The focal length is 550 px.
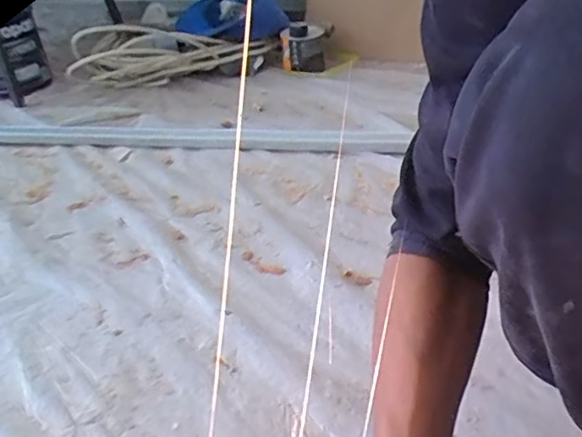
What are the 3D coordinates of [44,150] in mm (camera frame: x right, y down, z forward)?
(-449, -124, 1004)

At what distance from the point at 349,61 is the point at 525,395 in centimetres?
89.0

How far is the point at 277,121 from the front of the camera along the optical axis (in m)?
1.060

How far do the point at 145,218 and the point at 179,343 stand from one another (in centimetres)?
26.8

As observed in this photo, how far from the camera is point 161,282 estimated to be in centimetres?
69.1

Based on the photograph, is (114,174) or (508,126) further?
(114,174)

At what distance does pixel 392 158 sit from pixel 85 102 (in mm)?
664

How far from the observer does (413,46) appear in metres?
1.237

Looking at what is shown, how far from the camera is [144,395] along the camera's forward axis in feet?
1.804

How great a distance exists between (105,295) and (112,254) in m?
0.091

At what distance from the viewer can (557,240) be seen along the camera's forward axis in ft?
0.577

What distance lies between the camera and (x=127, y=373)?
57.4 cm

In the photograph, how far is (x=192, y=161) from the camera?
0.933 metres

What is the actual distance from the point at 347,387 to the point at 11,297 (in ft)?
1.430

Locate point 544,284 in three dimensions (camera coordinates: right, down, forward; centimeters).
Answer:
(8.9, 2.3, 19.4)

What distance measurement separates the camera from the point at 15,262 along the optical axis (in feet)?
2.423

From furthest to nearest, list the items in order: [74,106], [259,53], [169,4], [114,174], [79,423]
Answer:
1. [169,4]
2. [259,53]
3. [74,106]
4. [114,174]
5. [79,423]

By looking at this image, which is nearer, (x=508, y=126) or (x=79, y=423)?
(x=508, y=126)

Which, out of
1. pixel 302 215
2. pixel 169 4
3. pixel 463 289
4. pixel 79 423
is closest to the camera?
pixel 463 289

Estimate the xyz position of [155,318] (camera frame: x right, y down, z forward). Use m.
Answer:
(-0.157, 0.115, 0.638)

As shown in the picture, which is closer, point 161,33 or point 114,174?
point 114,174

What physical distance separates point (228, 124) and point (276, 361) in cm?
59.2

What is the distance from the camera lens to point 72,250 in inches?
29.98
